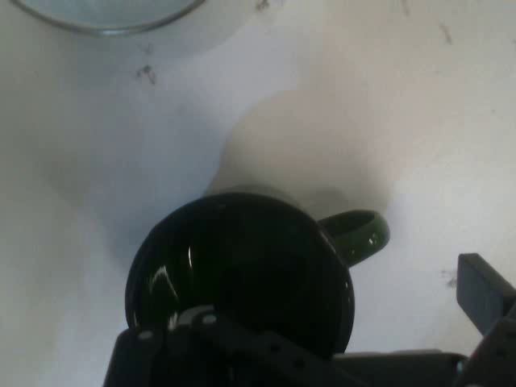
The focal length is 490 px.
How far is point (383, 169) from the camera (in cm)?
25.9
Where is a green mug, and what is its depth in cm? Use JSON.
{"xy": [246, 254], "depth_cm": 22.9}
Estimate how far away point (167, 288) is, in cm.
21.4
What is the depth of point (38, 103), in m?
0.26
